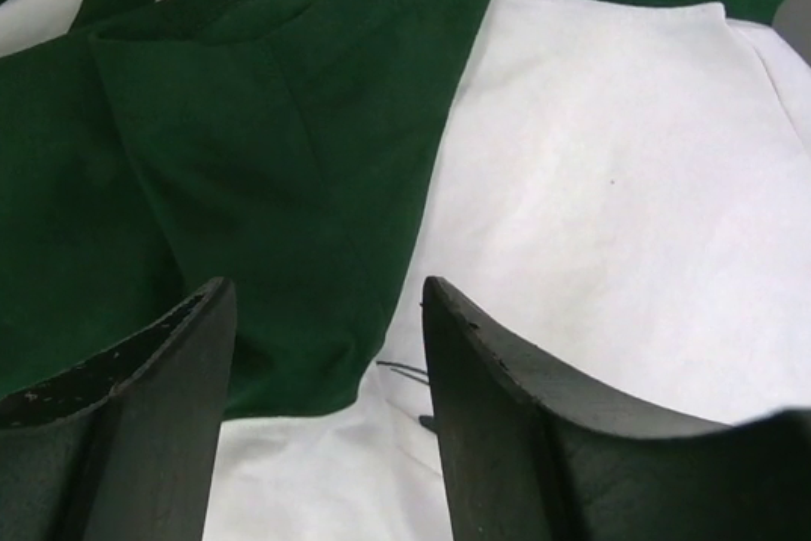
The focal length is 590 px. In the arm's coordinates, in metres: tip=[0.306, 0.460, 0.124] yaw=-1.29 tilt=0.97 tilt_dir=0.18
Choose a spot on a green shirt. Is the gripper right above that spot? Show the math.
Green shirt: pixel (237, 144)
Spot straight below the gripper: (302, 281)
Gap right in the image ≈ -0.024 m
Gap up in the image ≈ 0.048 m
Image right, in the arm's axes = (cos(yaw), sin(yaw)) = (cos(-1.29), sin(-1.29)) = (0.277, -0.961)
Image up, in the arm's axes = (-sin(yaw), cos(yaw)) = (0.961, 0.277)
Move = gap right × image right + gap up × image up = -0.024 × (0.277, -0.961) + 0.048 × (0.961, 0.277) = (0.039, 0.036) m
Target = tip + move = (0.306, 0.460) + (0.039, 0.036) = (0.345, 0.496) m
Distance to move = √(0.039² + 0.036²) = 0.053 m
Lined up (within 0.02 m)? 0.053 ≥ 0.02, so no
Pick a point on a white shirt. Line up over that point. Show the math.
White shirt: pixel (615, 173)
Spot straight below the gripper: (302, 281)
Gap right in the image ≈ 0.144 m
Gap up in the image ≈ 0.048 m
Image right, in the arm's axes = (cos(yaw), sin(yaw)) = (cos(-1.29), sin(-1.29)) = (0.277, -0.961)
Image up, in the arm's axes = (-sin(yaw), cos(yaw)) = (0.961, 0.277)
Move = gap right × image right + gap up × image up = 0.144 × (0.277, -0.961) + 0.048 × (0.961, 0.277) = (0.086, -0.125) m
Target = tip + move = (0.306, 0.460) + (0.086, -0.125) = (0.392, 0.335) m
Distance to move = √(0.086² + (-0.125)²) = 0.152 m
Already lined up (within 0.02 m)? 0.152 ≥ 0.02, so no
